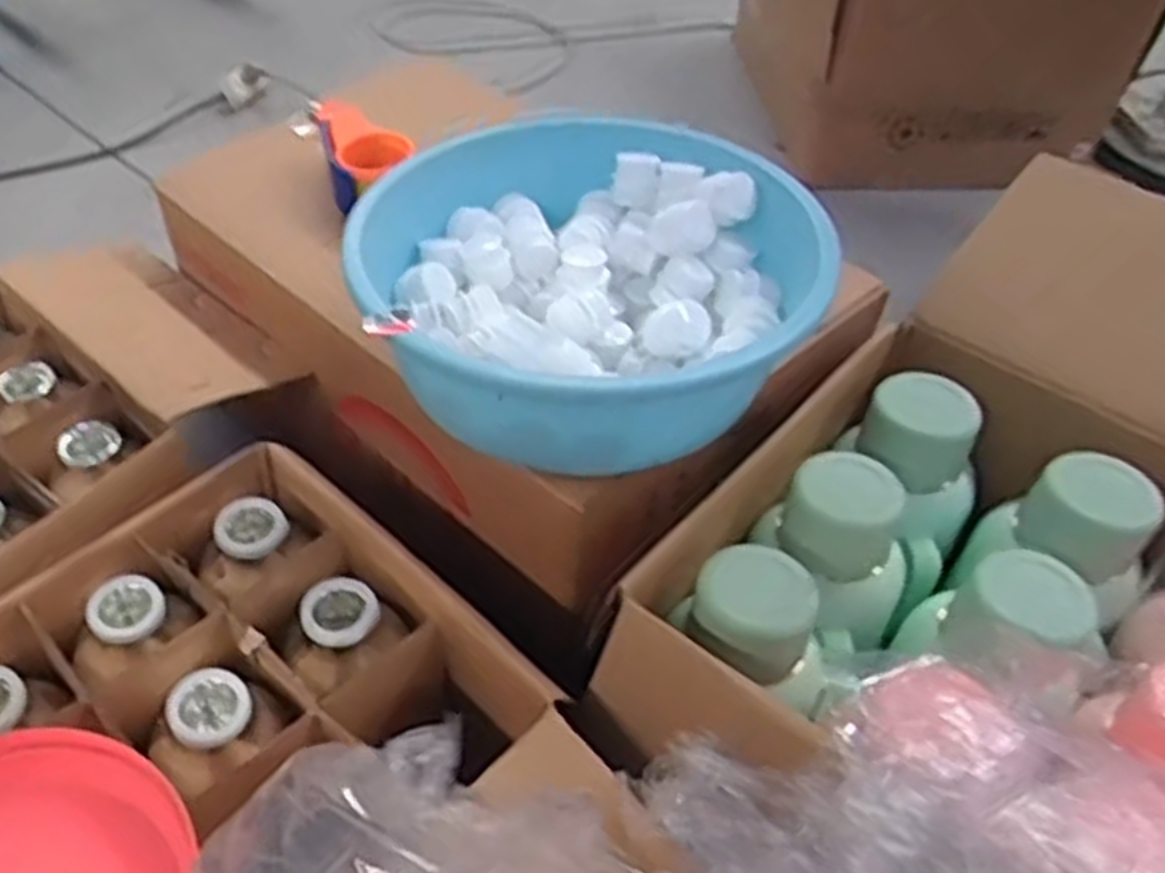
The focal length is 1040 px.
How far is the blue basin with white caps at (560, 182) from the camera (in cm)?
85.0
